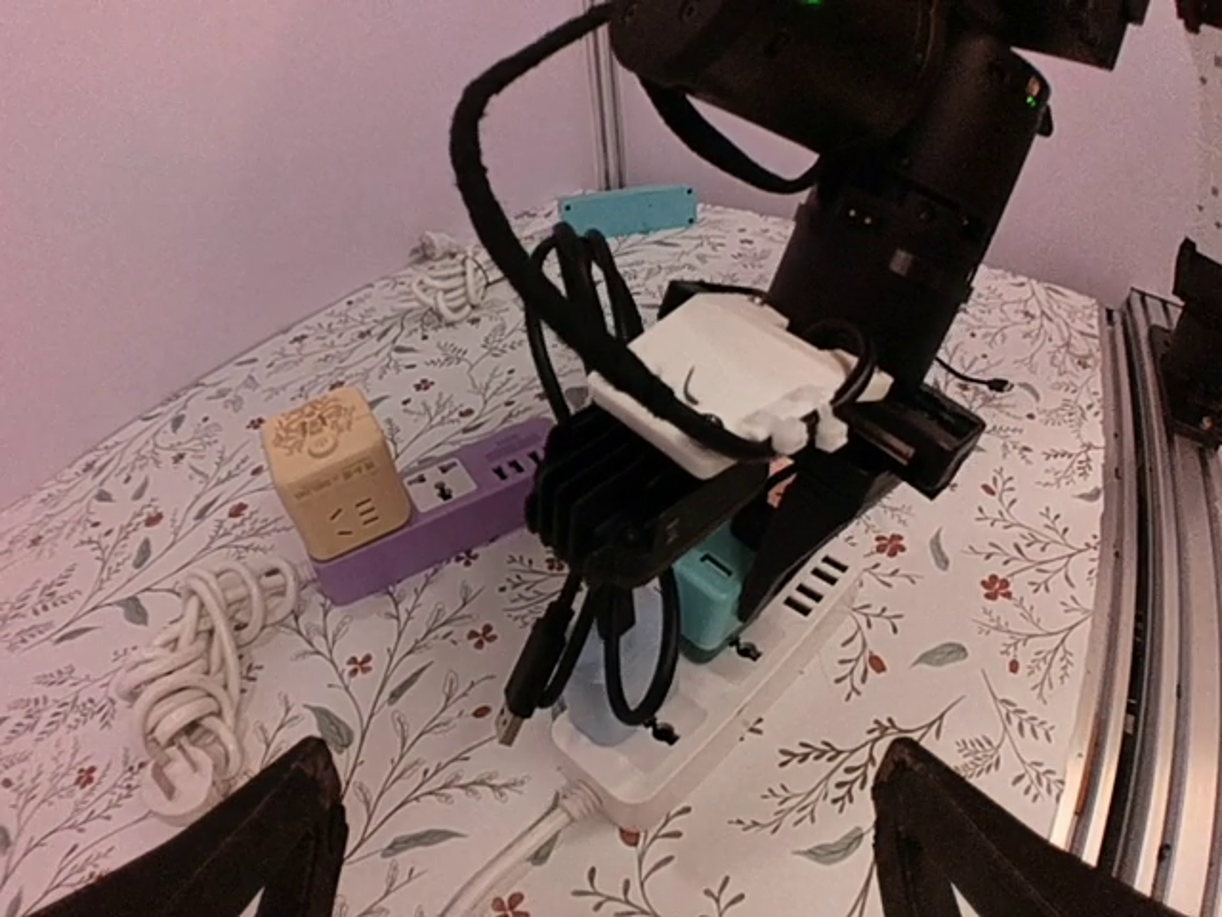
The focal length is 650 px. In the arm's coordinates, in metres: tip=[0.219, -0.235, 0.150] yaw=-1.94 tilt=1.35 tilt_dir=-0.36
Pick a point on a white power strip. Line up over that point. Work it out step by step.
White power strip: pixel (642, 778)
Going straight down, the gripper lands: below the picture
Gap right in the picture ≈ 0.005 m
Gap up in the picture ≈ 0.053 m
Picture right, in the arm's axes = (cos(yaw), sin(yaw)) = (cos(-1.94), sin(-1.94)) = (-0.361, -0.933)
Picture up, in the arm's axes = (-sin(yaw), cos(yaw)) = (0.933, -0.361)
Move = gap right · picture right + gap up · picture up = 0.005 · (-0.361, -0.933) + 0.053 · (0.933, -0.361) = (0.048, -0.024) m
New position = tip + move = (0.219, -0.235) + (0.048, -0.024) = (0.267, -0.259) m
Length of the move = √(0.048² + (-0.024)²) = 0.054 m
Lined up before moving (within 0.02 m)? 0.054 ≥ 0.02, so no
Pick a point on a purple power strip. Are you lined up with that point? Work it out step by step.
Purple power strip: pixel (468, 497)
Going straight down, the gripper lands: below the picture
Gap right in the picture ≈ -0.080 m
Gap up in the picture ≈ 0.209 m
Picture right, in the arm's axes = (cos(yaw), sin(yaw)) = (cos(-1.94), sin(-1.94)) = (-0.361, -0.933)
Picture up, in the arm's axes = (-sin(yaw), cos(yaw)) = (0.933, -0.361)
Move = gap right · picture right + gap up · picture up = -0.080 · (-0.361, -0.933) + 0.209 · (0.933, -0.361) = (0.224, -0.001) m
New position = tip + move = (0.219, -0.235) + (0.224, -0.001) = (0.443, -0.236) m
Length of the move = √(0.224² + (-0.001)²) = 0.224 m
Lined up (within 0.02 m)? 0.224 ≥ 0.02, so no
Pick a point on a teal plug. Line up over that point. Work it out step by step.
Teal plug: pixel (711, 574)
Going straight down, the gripper lands: below the picture
Gap right in the picture ≈ 0.031 m
Gap up in the picture ≈ 0.108 m
Picture right, in the arm's axes = (cos(yaw), sin(yaw)) = (cos(-1.94), sin(-1.94)) = (-0.361, -0.933)
Picture up, in the arm's axes = (-sin(yaw), cos(yaw)) = (0.933, -0.361)
Move = gap right · picture right + gap up · picture up = 0.031 · (-0.361, -0.933) + 0.108 · (0.933, -0.361) = (0.090, -0.068) m
New position = tip + move = (0.219, -0.235) + (0.090, -0.068) = (0.309, -0.303) m
Length of the move = √(0.090² + (-0.068)²) = 0.113 m
Lined up before moving (within 0.02 m)? 0.113 ≥ 0.02, so no
